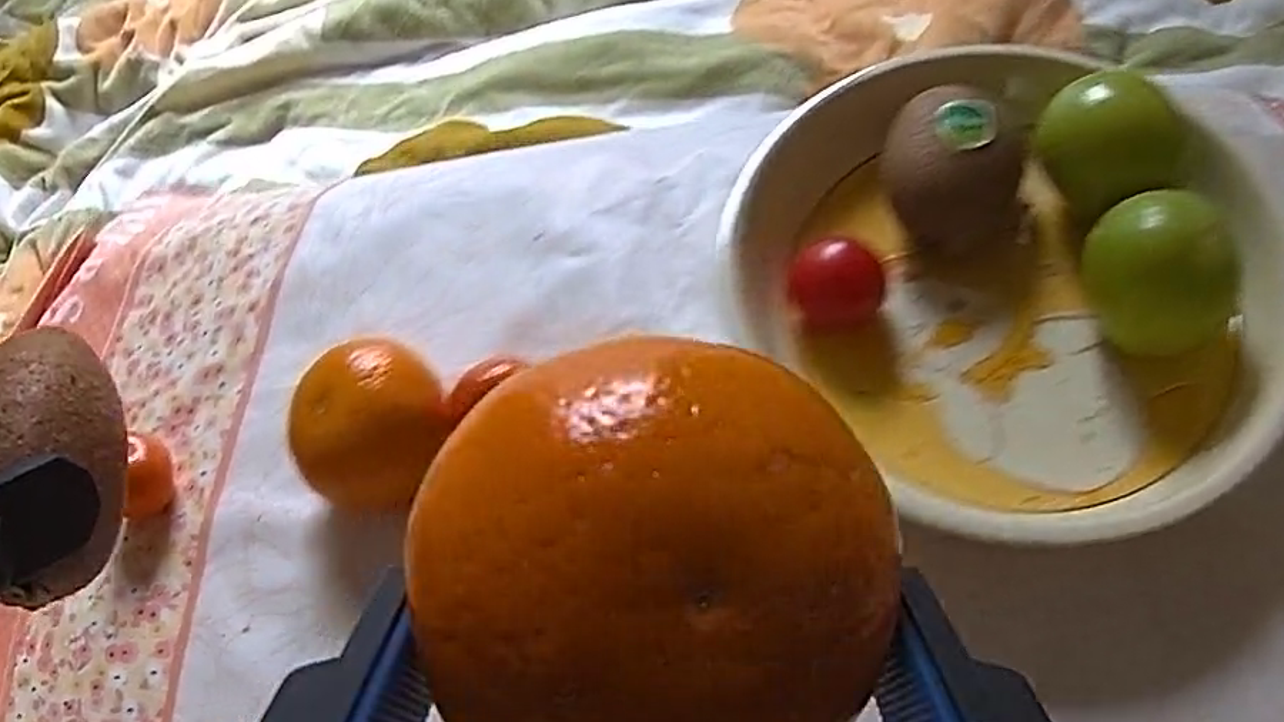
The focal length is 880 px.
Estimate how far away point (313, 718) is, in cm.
7.8
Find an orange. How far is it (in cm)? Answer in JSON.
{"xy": [651, 558], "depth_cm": 8.1}
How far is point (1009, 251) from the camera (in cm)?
28.5
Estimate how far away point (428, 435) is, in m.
0.274
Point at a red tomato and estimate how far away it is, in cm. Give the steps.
Pixel: (833, 274)
Endpoints: (786, 283), (885, 283)
Size in pixels = 885 - 786 = 99 px
Actual size ≈ 3.1 cm
Depth = focal length × actual size / size in pixels = 880 × 3.1 / 99 = 27.6 cm
